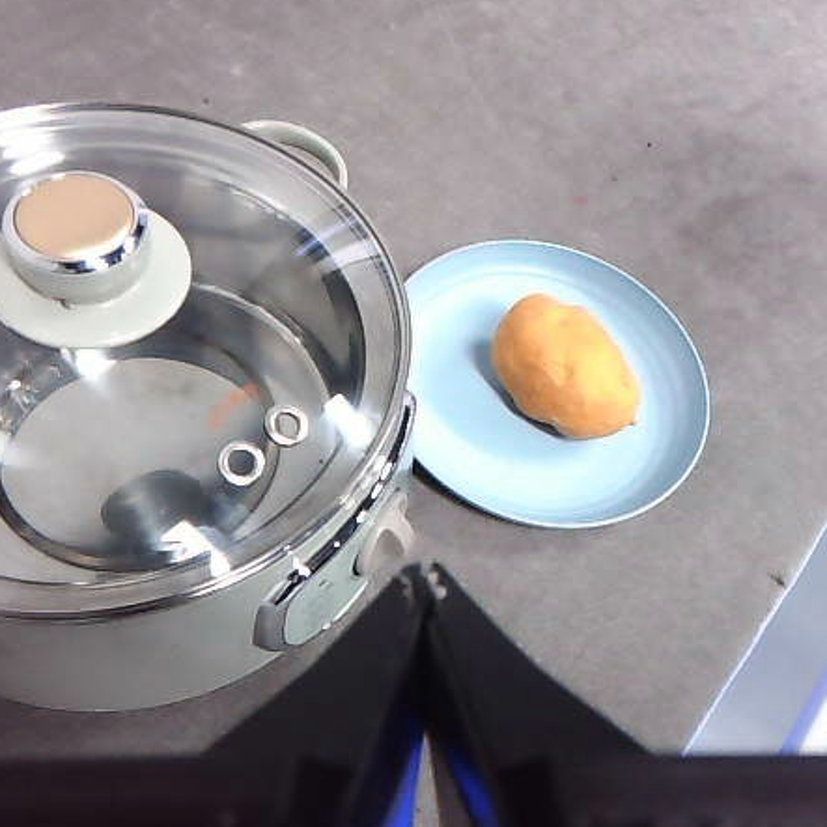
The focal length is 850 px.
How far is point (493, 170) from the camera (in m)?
0.610
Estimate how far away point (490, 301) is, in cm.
54.2
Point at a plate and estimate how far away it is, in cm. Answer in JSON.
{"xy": [465, 383], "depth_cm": 50.8}
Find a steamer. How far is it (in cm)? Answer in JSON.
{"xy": [344, 587], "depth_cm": 36.0}
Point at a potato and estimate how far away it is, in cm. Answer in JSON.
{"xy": [562, 364], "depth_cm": 46.5}
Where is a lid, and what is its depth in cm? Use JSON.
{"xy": [92, 346], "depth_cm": 30.2}
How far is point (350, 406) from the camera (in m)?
0.356
